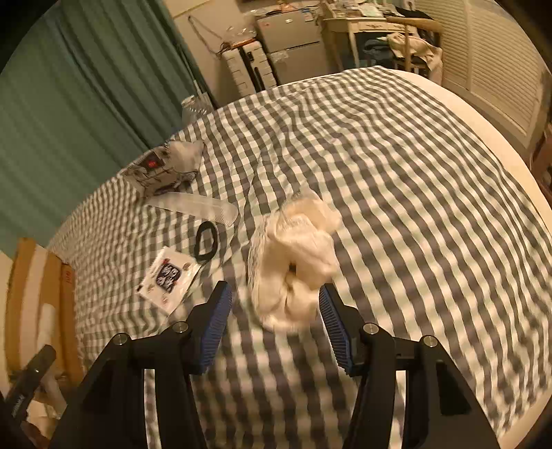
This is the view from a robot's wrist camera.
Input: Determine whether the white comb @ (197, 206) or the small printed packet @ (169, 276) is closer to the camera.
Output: The small printed packet, it seems.
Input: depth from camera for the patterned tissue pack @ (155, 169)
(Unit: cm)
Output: Around 24.5 centimeters.
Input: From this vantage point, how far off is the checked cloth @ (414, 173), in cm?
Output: The depth is 17.3 centimeters.
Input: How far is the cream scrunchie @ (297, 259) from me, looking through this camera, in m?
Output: Around 0.132 meters.
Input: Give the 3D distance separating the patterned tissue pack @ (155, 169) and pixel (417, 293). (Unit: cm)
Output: Straight line: 31.6 centimeters.
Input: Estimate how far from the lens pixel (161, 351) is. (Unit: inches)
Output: 2.3 inches, roughly.
